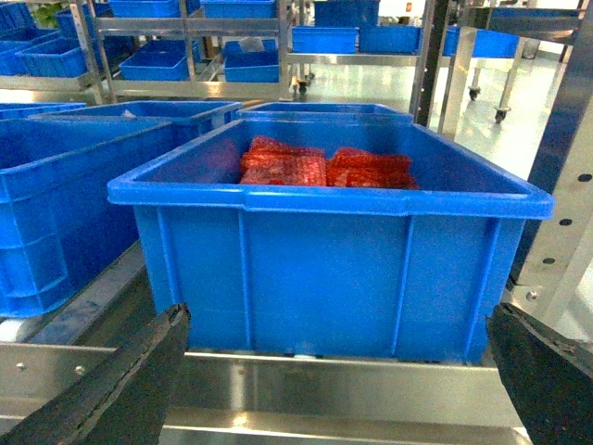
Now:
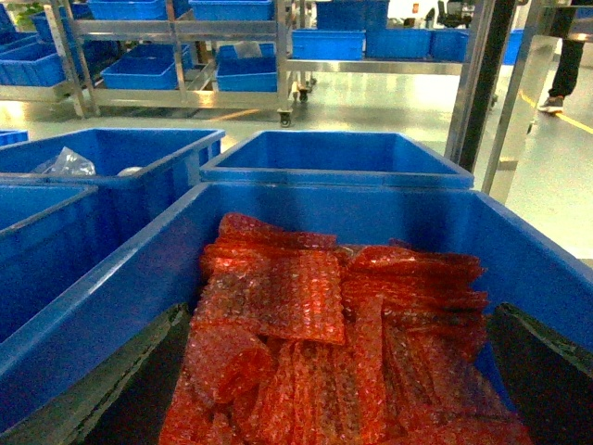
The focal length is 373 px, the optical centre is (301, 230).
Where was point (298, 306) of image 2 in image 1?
[301, 175]
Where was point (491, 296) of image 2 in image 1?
[415, 176]
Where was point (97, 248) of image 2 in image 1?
hidden
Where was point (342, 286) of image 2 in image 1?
[327, 171]
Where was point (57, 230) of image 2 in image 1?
[155, 140]
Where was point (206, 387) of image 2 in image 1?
hidden
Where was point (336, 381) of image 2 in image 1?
hidden
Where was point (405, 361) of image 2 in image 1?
hidden
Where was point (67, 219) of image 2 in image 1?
[158, 135]
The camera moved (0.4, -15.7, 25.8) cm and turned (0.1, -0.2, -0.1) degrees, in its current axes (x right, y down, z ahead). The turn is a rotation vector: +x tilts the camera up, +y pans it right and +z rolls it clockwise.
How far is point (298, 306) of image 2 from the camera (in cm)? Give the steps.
In image 1: (301, 175)
Lens distortion: small
Corrected for the turn = (301, 175) rotated by (-0.1, 0.2, 0.1) degrees = (302, 176)
Parallax in y = 176 - 306 = -130 px
Pixels from centre = 176 - 230 = -54 px
Depth = (focal length * move down - pixels from centre * move ahead) / parallax = (373 * (-15.7) - (-54) * 25.8) / (-130) = (-5856.1 - (-1393.2)) / (-130) = -4462.9 / (-130) = 34.3 cm
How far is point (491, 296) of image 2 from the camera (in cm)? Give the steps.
In image 1: (415, 176)
Lens distortion: small
Corrected for the turn = (415, 176) rotated by (-0.1, 0.2, 0.1) degrees = (416, 177)
Parallax in y = 177 - 296 = -119 px
Pixels from centre = 177 - 230 = -53 px
Depth = (focal length * move down - pixels from centre * move ahead) / parallax = (373 * (-15.7) - (-53) * 25.8) / (-119) = (-5856.1 - (-1367.4)) / (-119) = -4488.7 / (-119) = 37.7 cm
